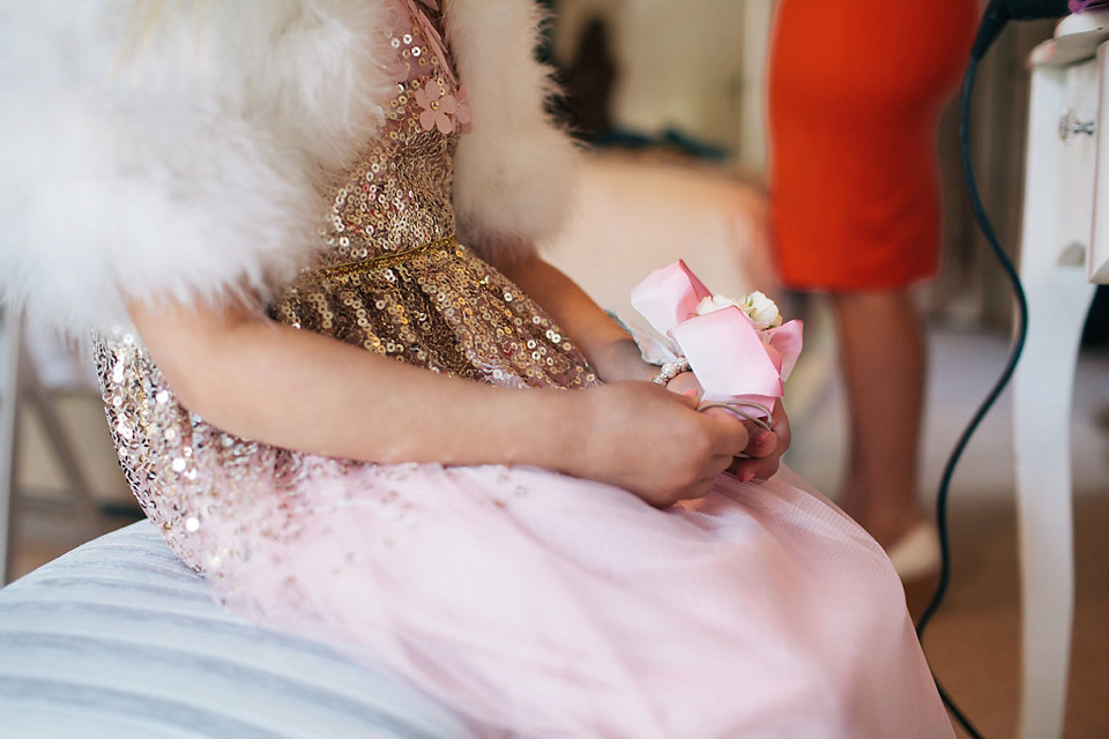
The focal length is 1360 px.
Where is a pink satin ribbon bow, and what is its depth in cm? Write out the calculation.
Location: (720, 341)
Edge pixels: (642, 281), (783, 390)
Span in pixels = sqrt((783 - 642)^2 + (390 - 281)^2) = 178 px
True span: about 9.7 cm
Distance = focal length * true span / span in pixels = 1360 * 9.7 / 178 = 74.1 cm
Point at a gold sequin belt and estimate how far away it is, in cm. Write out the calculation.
Location: (384, 259)
Edge pixels: (320, 276), (458, 240)
Span in pixels = sqrt((458 - 320)^2 + (276 - 240)^2) = 143 px
True span: about 8.0 cm
Distance = focal length * true span / span in pixels = 1360 * 8.0 / 143 = 76.1 cm
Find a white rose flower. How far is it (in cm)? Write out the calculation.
Location: (747, 306)
Edge pixels: (698, 303), (781, 315)
Span in pixels = sqrt((781 - 698)^2 + (315 - 303)^2) = 84 px
True span: about 4.7 cm
Distance = focal length * true span / span in pixels = 1360 * 4.7 / 84 = 76.1 cm
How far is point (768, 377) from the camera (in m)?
0.73
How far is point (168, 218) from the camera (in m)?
0.65
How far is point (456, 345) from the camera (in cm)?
77.5
